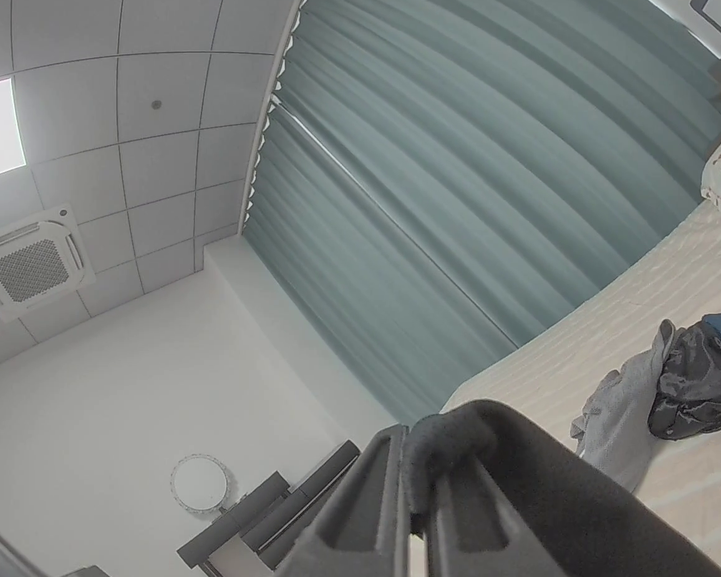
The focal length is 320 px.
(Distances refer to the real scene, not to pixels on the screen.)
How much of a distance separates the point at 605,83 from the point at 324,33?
1.722 metres

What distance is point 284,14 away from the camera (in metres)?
1.796

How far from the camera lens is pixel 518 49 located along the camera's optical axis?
43.37 inches

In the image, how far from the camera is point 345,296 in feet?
8.847

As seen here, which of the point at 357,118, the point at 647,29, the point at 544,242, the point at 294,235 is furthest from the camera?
the point at 294,235

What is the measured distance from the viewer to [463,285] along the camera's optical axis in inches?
73.04

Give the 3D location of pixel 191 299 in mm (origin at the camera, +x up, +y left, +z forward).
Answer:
(-132, 1804, 3307)

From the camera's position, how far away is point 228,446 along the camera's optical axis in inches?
105.24

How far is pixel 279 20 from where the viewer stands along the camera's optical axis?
1819mm

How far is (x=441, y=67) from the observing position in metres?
1.382

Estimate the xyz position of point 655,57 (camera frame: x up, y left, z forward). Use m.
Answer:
(0.898, -1.127, 0.741)

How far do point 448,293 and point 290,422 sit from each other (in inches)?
78.75

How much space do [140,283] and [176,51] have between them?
87.87 inches

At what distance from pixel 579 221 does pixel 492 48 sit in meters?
0.914

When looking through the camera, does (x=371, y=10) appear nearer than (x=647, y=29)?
No

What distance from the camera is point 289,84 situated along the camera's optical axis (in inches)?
84.81

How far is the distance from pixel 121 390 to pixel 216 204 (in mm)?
1925

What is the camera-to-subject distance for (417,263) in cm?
202.3

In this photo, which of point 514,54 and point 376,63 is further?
point 376,63

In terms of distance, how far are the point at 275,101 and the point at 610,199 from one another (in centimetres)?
242.6

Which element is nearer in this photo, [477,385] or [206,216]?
[477,385]

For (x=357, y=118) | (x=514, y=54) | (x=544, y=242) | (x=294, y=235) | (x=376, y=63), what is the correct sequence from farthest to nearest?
(x=294, y=235)
(x=357, y=118)
(x=376, y=63)
(x=544, y=242)
(x=514, y=54)

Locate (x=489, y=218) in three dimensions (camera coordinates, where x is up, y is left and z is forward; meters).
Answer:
(0.363, -0.669, 1.561)
